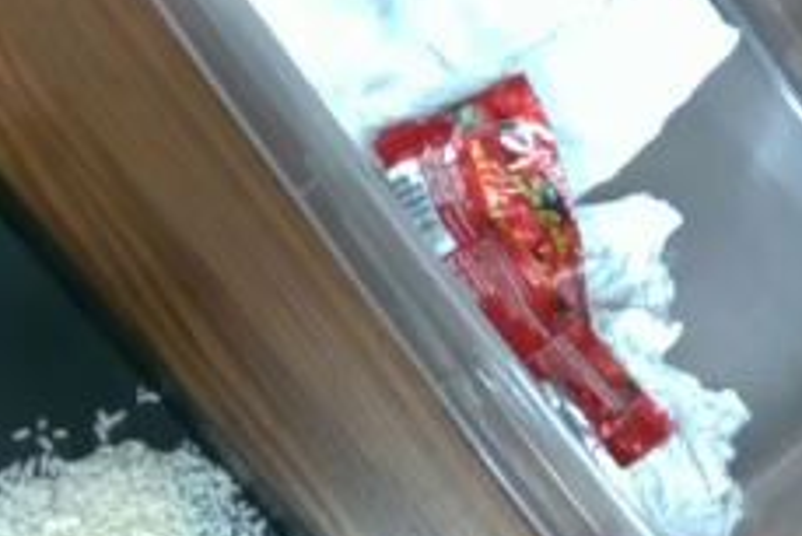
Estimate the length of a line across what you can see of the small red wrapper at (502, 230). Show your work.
True span ≈ 10.7 cm
Endpoints: (452, 113), (579, 409)
Span in the image = √((579 - 452)² + (409 - 113)²) = 322 px
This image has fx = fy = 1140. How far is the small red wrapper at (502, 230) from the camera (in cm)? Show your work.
Distance = focal length × true span / span in the image = 1140 × 10.7 / 322 = 37.9 cm
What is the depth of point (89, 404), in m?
0.390
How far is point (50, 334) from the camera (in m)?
0.388
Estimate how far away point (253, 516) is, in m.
0.399
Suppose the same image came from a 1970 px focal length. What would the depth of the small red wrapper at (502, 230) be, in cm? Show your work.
Distance = focal length × true span / span in the image = 1970 × 10.7 / 322 = 65.5 cm
